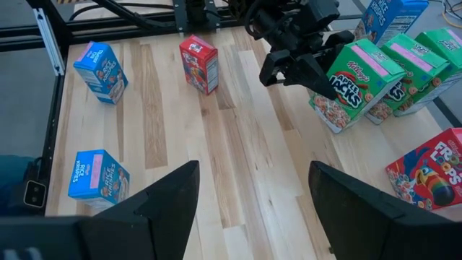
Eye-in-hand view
<question>vertical offset, wrist-cam image, gripper line to the blue box at pixel <99, 180></question>
<answer>Shift 0.139 meters down to line up.</answer>
<question>L/R offset to the blue box at pixel <99, 180> from the tips?</question>
<answer>0.218 meters left or so.</answer>
<question>Needed: the hand-frame displacement taking the fingertips to the green box at pixel <422, 64>.</question>
<answer>0.226 meters right, 0.033 meters up and 0.207 meters forward from the fingertips.</answer>
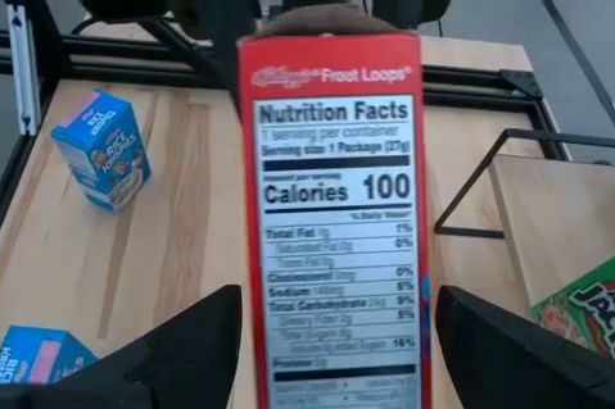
<question>vertical offset, wrist-cam image, gripper line to the red box at pixel <330, 87></question>
<answer>Shift 0.054 meters up to line up.</answer>
<question>L/R offset to the red box at pixel <330, 87> from the tips?</question>
<answer>0.004 meters left or so.</answer>
